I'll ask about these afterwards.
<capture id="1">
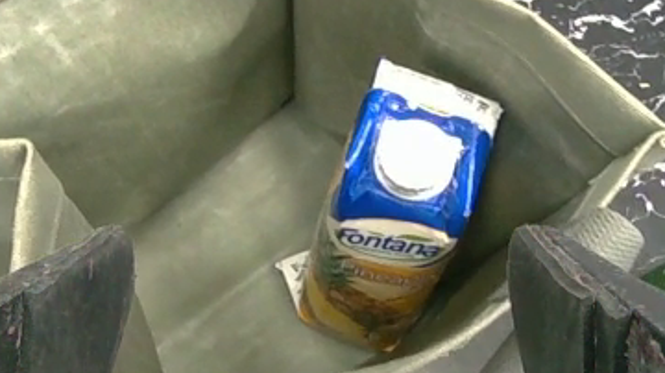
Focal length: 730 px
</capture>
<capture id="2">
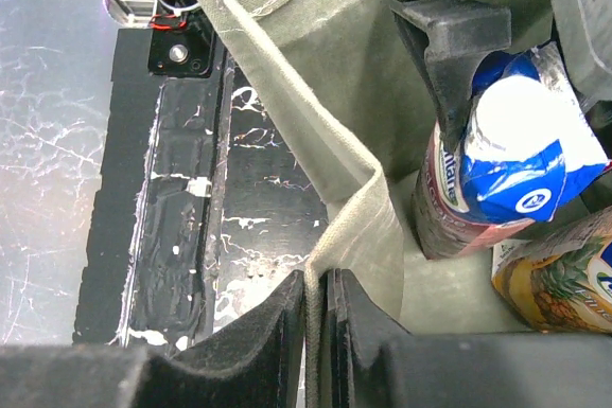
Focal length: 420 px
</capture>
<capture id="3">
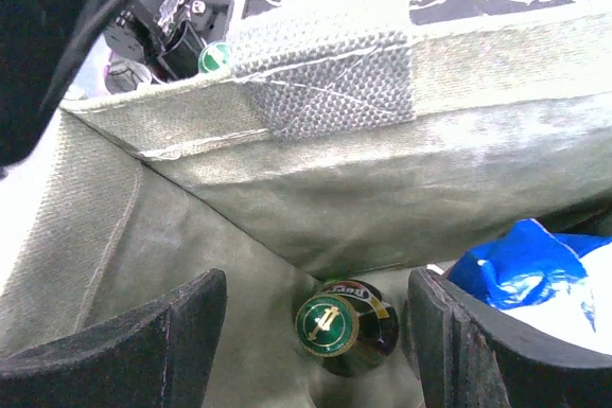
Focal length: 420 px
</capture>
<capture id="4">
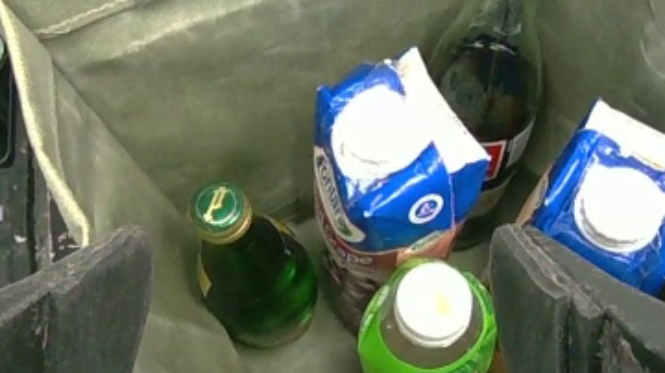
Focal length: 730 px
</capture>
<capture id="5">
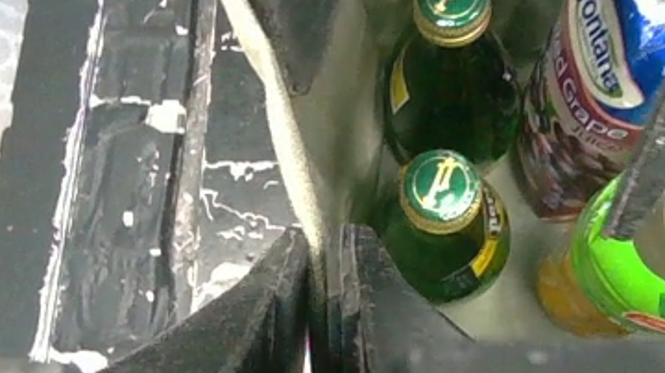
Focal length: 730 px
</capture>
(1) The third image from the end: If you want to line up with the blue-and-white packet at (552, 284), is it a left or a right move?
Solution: right
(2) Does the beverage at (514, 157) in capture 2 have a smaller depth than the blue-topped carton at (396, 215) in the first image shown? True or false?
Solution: true
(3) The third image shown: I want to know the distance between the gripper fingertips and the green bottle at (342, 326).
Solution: roughly 4.4 cm
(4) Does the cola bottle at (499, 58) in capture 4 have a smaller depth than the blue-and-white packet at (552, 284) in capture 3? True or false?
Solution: false
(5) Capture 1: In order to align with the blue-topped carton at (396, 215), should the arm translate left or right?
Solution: right
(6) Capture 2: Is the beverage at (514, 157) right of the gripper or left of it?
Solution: right
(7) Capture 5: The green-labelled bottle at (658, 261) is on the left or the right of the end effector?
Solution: right
